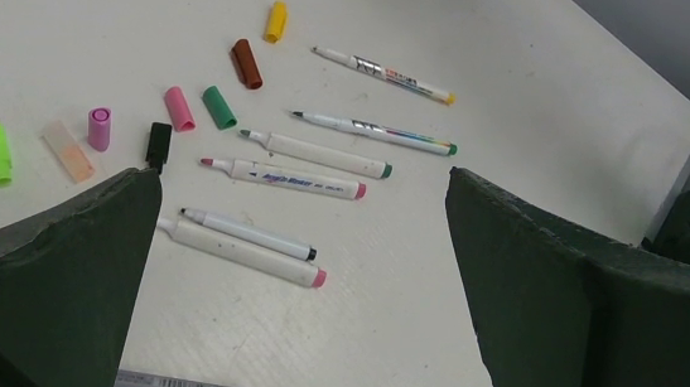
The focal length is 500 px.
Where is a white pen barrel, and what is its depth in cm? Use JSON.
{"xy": [191, 235], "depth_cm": 28.3}
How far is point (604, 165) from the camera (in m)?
0.454
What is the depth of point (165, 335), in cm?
25.3
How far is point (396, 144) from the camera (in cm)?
38.3
